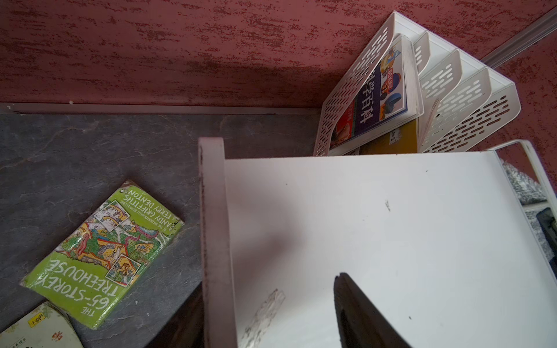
The straight-line distance between the gripper tips and the green book at (88, 273) is 0.402 meters.
